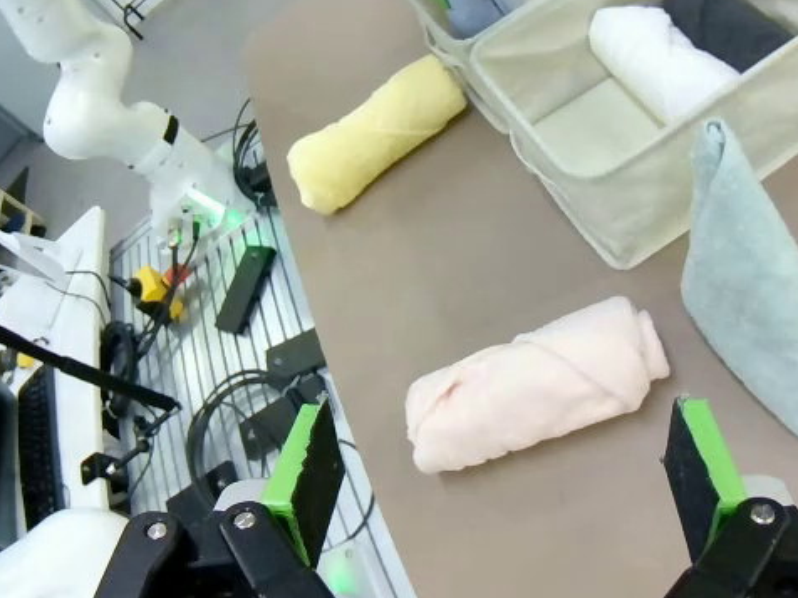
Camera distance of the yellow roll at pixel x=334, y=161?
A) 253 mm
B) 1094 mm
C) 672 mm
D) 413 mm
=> C
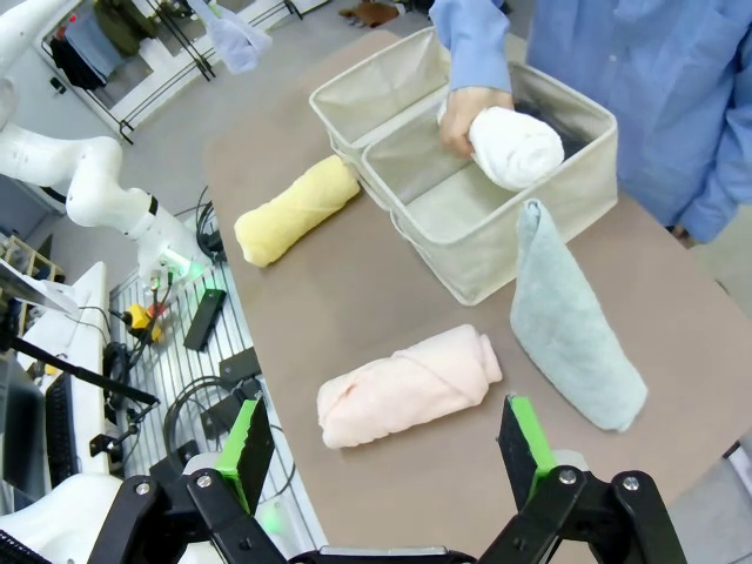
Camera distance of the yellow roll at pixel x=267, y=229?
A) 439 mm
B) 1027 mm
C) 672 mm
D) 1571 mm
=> C
